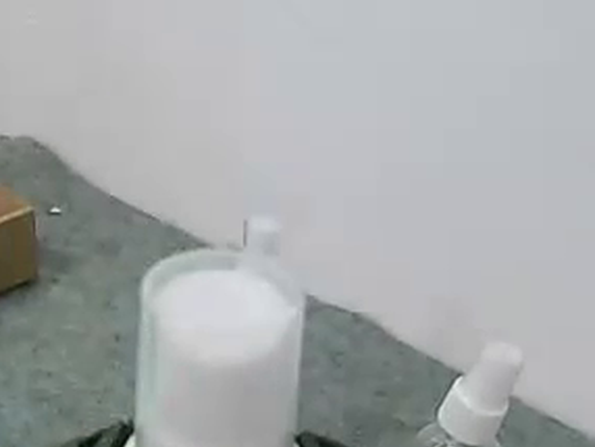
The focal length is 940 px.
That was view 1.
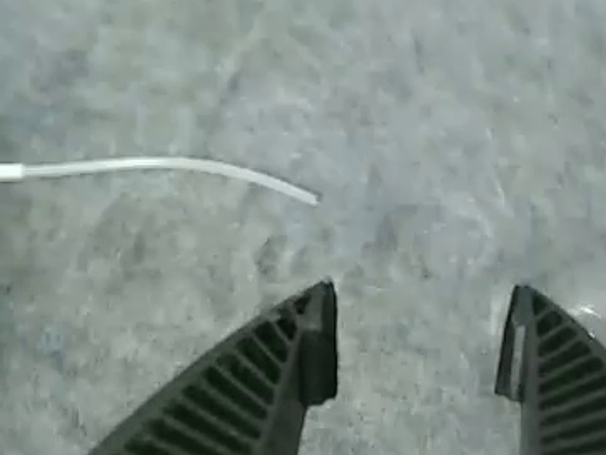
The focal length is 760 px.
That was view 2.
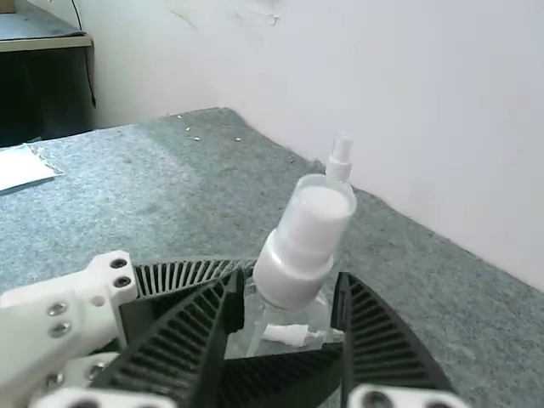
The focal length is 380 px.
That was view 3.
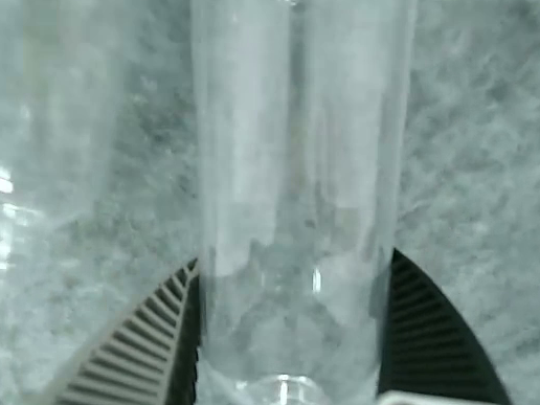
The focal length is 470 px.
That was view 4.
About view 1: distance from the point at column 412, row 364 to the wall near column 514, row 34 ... 18.4 cm
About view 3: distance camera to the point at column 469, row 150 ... 39.1 cm
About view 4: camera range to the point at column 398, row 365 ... 9.7 cm
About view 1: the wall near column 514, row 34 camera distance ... 45.6 cm
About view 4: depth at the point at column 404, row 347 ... 10.3 cm
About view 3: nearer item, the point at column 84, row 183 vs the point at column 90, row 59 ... the point at column 84, row 183
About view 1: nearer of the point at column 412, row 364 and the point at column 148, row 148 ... the point at column 412, row 364
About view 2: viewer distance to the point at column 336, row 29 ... 24.9 cm
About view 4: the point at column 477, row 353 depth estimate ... 10.0 cm
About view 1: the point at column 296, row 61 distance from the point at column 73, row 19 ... 20.0 cm
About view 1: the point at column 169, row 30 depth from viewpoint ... 60.1 cm
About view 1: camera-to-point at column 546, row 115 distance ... 46.0 cm
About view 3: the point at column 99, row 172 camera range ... 47.5 cm
